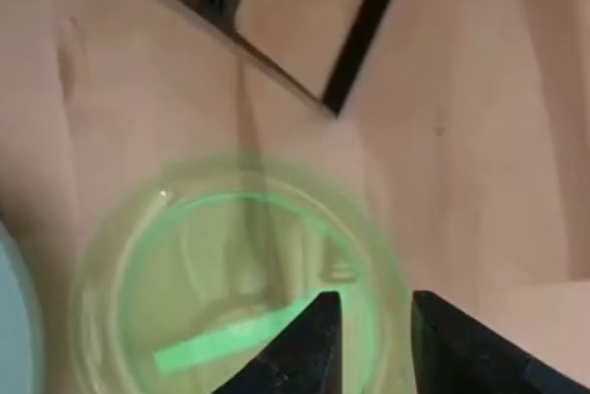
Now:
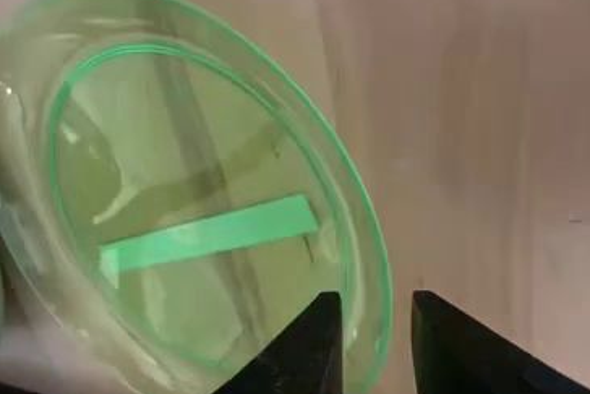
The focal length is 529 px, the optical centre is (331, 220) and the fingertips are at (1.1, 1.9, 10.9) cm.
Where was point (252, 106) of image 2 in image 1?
[313, 230]
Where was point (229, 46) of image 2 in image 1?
[305, 186]
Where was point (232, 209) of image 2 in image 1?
[288, 305]
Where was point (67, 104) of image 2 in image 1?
[158, 239]
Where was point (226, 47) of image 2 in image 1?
[302, 187]
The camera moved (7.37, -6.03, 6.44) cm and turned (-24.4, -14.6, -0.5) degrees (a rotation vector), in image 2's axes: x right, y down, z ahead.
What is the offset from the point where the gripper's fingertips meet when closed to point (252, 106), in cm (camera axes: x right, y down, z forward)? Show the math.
In image 1: (313, 230)
Lens distortion: small
With the camera's turn undone = (313, 230) rotated by (24.4, 14.6, 0.5) degrees = (458, -12)
Shift in x = 458 - 252 = 206 px
Pixels from centre = 458 - 331 = 127 px
Depth = (focal length * move right - pixels from centre * move ahead) / shift = (529 * 7.37 - 127 * 6.44) / 206 = (3898.73 - 817.88) / 206 = 3080.85 / 206 = 15.0 cm
Right of the camera = (x - centre x) * depth / focal length = (252 - 331) * 15.0 / 529 = -2.2 cm
Down from the camera = (y - centre y) * depth / focal length = (106 - 220) * 15.0 / 529 = -3.2 cm
Offset = (right, down, depth) - fingertips = (-2.2, -3.2, 15.0) - (1.1, 1.9, 10.9) = (-3.3, -5.1, 4.1) cm
If I closed now, would that point be between the fingertips? no
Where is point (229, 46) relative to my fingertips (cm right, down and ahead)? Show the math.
In image 1: (305, 186)
Lens distortion: small
With the camera's turn undone = (305, 186) rotated by (24.4, 14.6, 0.5) degrees = (451, -67)
Shift in x = 451 - 229 = 222 px
Pixels from centre = 451 - 331 = 120 px
Depth = (focal length * move right - pixels from centre * move ahead) / shift = (529 * 7.37 - 120 * 6.44) / 222 = (3898.73 - 772.8) / 222 = 3125.93 / 222 = 14.1 cm
Right of the camera = (x - centre x) * depth / focal length = (229 - 331) * 14.1 / 529 = -2.7 cm
Down from the camera = (y - centre y) * depth / focal length = (46 - 220) * 14.1 / 529 = -4.6 cm
Offset = (right, down, depth) - fingertips = (-2.7, -4.6, 14.1) - (1.1, 1.9, 10.9) = (-3.8, -6.5, 3.2) cm
If I closed now, would that point be between the fingertips? no
